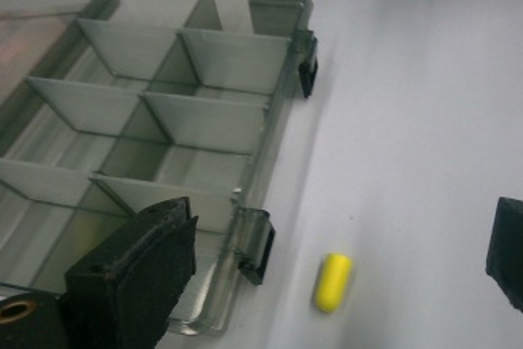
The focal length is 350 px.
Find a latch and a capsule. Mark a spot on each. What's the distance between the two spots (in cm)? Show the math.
Latch: pixel (256, 244), depth ≈ 14.3 cm
Capsule: pixel (333, 282), depth ≈ 15.4 cm
Gap in the image plane ≈ 3.7 cm
Depth gap = 15.4 - 14.3 = 1.1 cm
Straight-line distance = sqrt(gap in the image plane^2 + depth gap^2) = sqrt(3.7^2 + 1.1^2) = 3.9 cm
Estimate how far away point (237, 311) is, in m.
0.159
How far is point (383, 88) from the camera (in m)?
0.224
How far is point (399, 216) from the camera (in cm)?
18.0
